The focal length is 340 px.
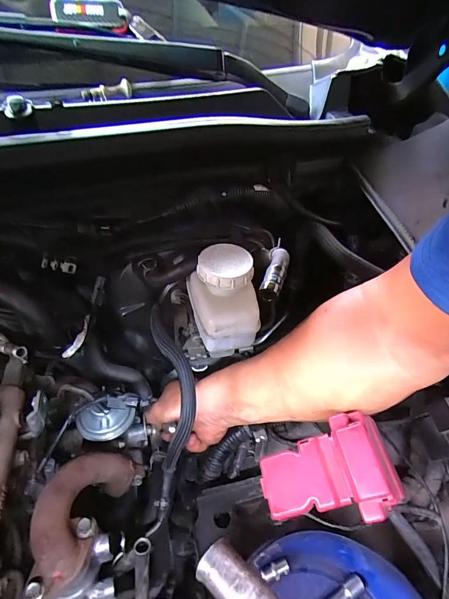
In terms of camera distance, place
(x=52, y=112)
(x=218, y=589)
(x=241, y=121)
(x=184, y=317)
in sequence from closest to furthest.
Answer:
(x=218, y=589) → (x=52, y=112) → (x=241, y=121) → (x=184, y=317)

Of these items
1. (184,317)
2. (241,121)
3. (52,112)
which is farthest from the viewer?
(184,317)

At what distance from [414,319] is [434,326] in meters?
0.01

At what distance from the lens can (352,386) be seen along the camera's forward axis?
12.14 inches

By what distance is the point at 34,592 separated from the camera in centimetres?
28.8

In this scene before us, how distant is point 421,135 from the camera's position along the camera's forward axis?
1.449ft

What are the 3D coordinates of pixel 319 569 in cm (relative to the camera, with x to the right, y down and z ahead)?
(10.6, 30.1, 38.4)

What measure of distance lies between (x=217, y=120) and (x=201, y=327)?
0.703 ft

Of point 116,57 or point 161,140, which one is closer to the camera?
point 161,140

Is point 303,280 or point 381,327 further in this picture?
point 303,280

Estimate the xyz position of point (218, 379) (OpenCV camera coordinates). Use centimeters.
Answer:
(-0.7, 9.6, 41.0)

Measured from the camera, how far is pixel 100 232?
424mm

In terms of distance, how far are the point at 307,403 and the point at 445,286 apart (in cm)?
16.5

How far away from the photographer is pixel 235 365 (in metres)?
0.41

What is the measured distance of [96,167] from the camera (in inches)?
13.25

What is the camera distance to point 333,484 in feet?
0.91

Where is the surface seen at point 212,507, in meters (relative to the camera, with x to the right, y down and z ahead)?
(-0.015, 0.257, 0.426)

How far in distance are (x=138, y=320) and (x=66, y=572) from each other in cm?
26.9

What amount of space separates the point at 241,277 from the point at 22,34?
1.103 ft

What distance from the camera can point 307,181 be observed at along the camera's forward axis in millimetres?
466

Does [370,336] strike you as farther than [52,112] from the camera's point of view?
No

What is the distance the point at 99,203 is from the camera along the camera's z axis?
0.38m

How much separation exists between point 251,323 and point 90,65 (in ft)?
1.11
